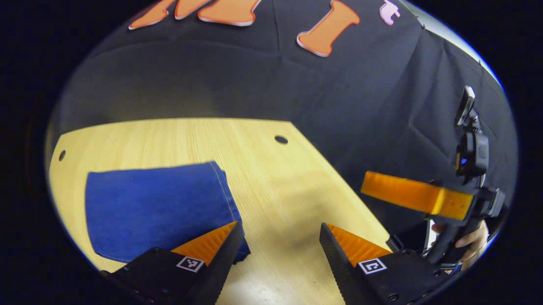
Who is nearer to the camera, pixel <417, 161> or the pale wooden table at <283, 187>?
The pale wooden table at <283, 187>.
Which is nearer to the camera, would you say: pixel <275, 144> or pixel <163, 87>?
Pixel <163, 87>.
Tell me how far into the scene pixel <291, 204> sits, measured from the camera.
0.375 metres.
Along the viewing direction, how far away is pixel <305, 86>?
0.551 metres.
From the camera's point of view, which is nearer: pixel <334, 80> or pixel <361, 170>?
Pixel <334, 80>.
